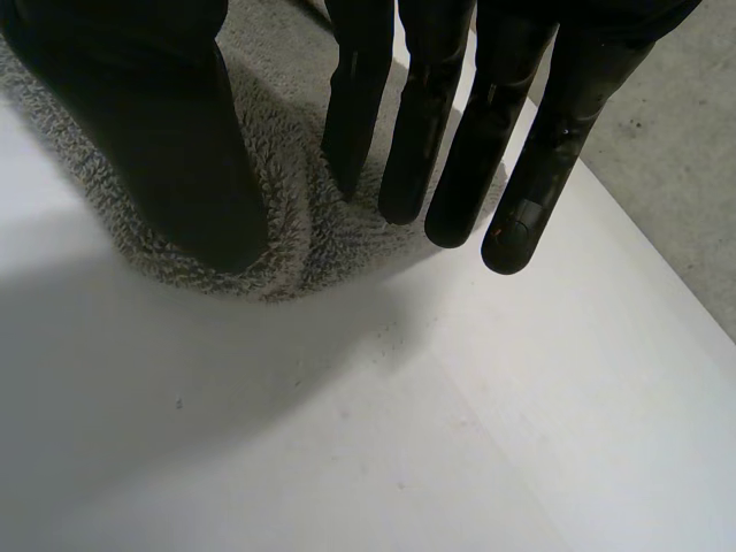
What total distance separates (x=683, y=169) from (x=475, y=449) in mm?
522

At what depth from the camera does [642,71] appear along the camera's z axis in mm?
564

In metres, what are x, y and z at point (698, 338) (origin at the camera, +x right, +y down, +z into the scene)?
(0.357, 0.071, 0.478)

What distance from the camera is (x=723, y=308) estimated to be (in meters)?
0.579

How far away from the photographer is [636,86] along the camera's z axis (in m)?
0.572

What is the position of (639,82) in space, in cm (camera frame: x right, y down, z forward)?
(35.0, -24.1, 56.8)

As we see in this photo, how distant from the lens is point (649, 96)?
0.567 metres

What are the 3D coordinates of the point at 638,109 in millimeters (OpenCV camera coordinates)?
(353, -209, 577)

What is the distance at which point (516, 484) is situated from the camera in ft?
0.810

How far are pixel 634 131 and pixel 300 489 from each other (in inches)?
24.11

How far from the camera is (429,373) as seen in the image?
24.9cm

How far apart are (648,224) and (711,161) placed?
0.329ft

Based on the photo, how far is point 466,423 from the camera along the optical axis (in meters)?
0.246

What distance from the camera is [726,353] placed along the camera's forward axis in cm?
51.2

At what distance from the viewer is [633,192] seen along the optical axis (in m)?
0.604

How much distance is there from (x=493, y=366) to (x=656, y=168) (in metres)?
0.472
